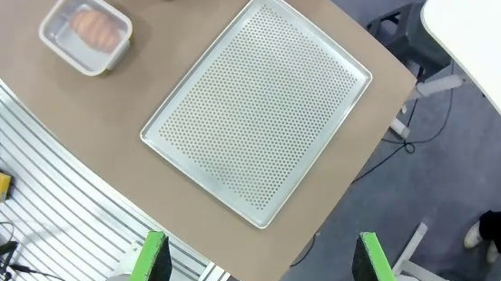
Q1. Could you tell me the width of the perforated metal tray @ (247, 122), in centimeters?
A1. Approximately 40.8 cm.

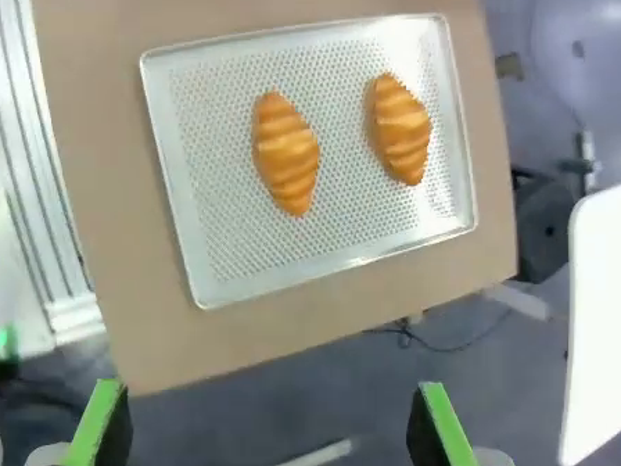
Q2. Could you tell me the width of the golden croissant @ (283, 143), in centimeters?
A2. Approximately 7.3 cm.

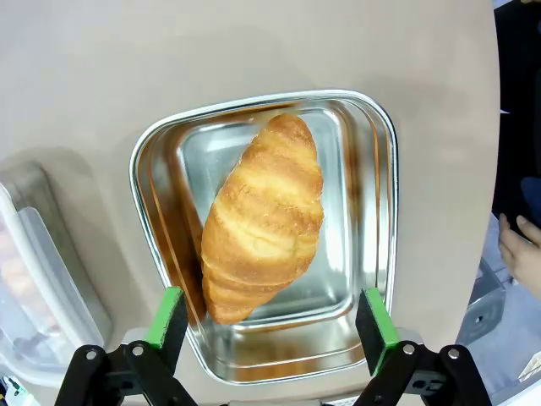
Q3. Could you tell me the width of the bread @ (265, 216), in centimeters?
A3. Approximately 6.2 cm.

